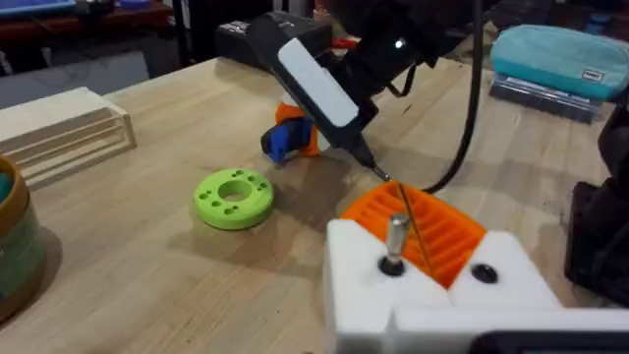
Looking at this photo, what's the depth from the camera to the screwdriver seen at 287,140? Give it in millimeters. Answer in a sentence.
It's roughly 466 mm from the lens.
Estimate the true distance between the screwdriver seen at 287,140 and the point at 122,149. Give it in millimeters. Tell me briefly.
roughly 221 mm
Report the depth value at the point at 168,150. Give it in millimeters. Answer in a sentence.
I'd say 493 mm.
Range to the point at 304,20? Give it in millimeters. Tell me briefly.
About 844 mm.
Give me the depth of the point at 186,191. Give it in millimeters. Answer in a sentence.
The camera is 430 mm from the point at 186,191.
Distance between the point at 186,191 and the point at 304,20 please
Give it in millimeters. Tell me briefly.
Roughly 585 mm in a straight line.
